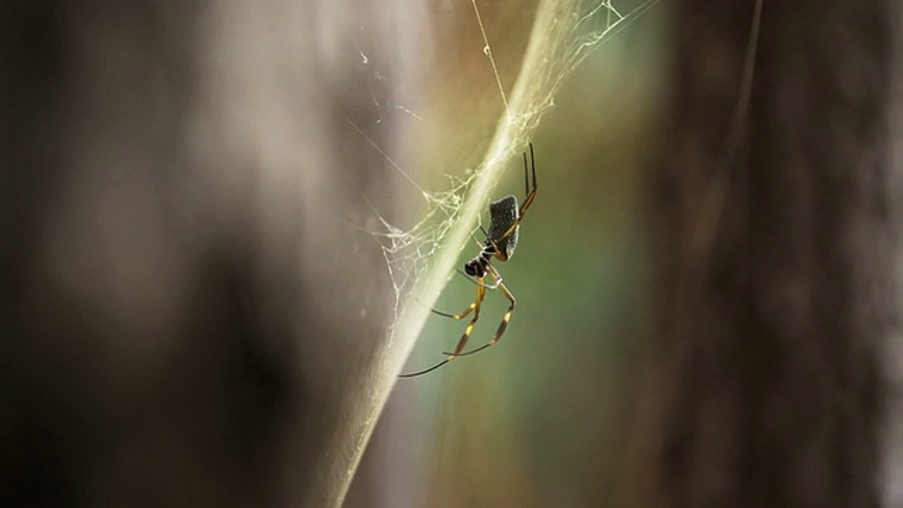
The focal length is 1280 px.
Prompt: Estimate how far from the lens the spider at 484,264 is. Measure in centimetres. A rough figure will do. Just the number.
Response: 36

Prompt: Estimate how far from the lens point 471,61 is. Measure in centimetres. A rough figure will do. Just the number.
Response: 37

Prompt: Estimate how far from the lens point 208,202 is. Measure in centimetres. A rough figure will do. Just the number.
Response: 31

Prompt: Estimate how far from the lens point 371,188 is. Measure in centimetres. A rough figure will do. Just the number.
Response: 36

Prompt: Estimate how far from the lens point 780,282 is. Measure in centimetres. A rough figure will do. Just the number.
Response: 38

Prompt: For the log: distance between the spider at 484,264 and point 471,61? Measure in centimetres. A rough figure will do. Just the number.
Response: 6

